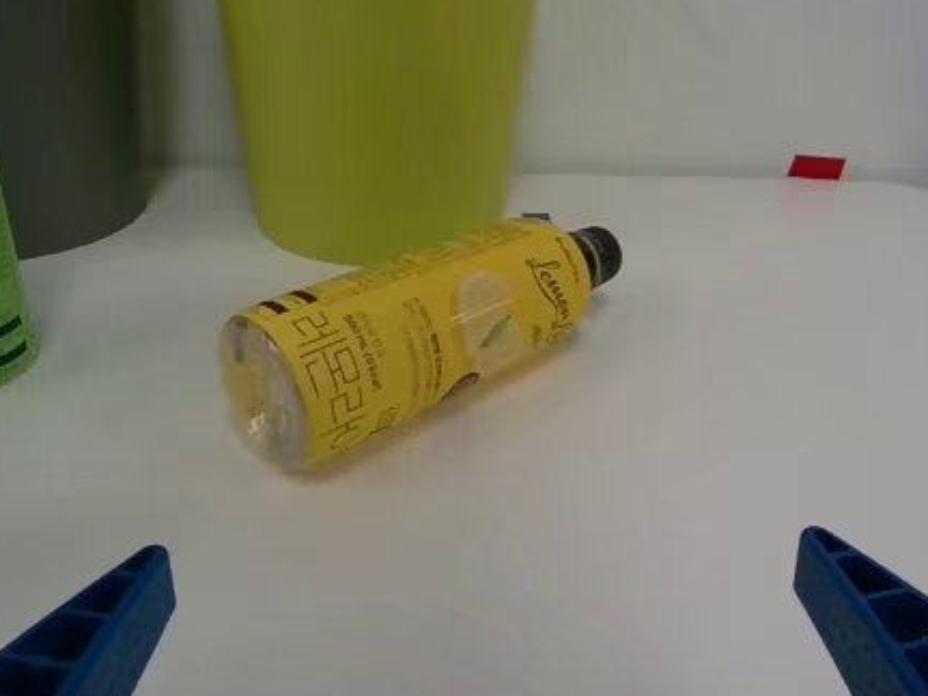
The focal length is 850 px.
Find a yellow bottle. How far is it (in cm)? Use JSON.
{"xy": [412, 343], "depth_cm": 31.9}
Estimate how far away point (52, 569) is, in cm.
27.4
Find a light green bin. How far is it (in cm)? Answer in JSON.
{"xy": [377, 24], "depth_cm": 41.4}
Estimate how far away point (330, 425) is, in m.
0.30
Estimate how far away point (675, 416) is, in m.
0.37
